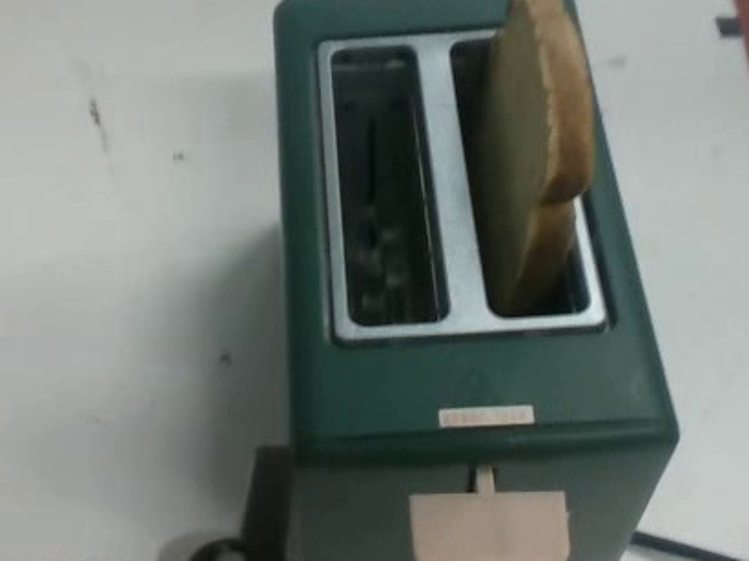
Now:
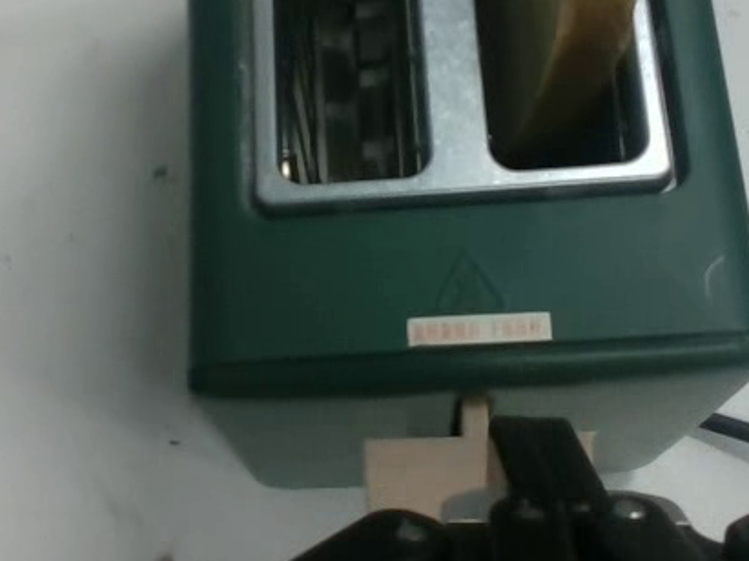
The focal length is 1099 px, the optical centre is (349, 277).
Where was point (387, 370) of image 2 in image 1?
[425, 445]
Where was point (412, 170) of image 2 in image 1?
[437, 319]
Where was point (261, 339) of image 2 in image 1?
[340, 424]
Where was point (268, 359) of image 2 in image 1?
[345, 437]
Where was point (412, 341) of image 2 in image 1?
[442, 424]
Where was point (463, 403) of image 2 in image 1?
[476, 470]
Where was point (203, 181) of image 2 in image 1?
[298, 324]
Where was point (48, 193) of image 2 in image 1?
[137, 374]
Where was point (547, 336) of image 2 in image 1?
[531, 421]
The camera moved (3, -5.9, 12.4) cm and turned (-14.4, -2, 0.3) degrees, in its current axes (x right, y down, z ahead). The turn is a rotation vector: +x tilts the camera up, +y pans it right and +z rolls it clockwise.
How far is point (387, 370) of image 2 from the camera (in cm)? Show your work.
Same point in image 1: (425, 445)
Lens distortion: small
With the camera's turn undone = (425, 445) rotated by (14.4, 2, -0.3) degrees = (463, 167)
Disparity in y = 167 − 370 = -203 px
Pixels from centre = 167 − 277 = -110 px
Depth = (focal length × move down − pixels from centre × move ahead) ÷ disparity = (1099 × (-5.9) − (-110) × 12.4) ÷ (-203) = (-6484.1 − (-1364)) ÷ (-203) = -5120.1 ÷ (-203) = 25.2 cm
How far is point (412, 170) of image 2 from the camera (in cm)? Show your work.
Same point in image 1: (437, 319)
Lens distortion: small
With the camera's turn undone = (437, 319) rotated by (14.4, 2, -0.3) degrees = (478, 38)
Disparity in y = 38 − 170 = -132 px
Pixels from centre = 38 − 277 = -239 px
Depth = (focal length × move down − pixels from centre × move ahead) ÷ disparity = (1099 × (-5.9) − (-239) × 12.4) ÷ (-132) = (-6484.1 − (-2963.6)) ÷ (-132) = -3520.5 ÷ (-132) = 26.7 cm
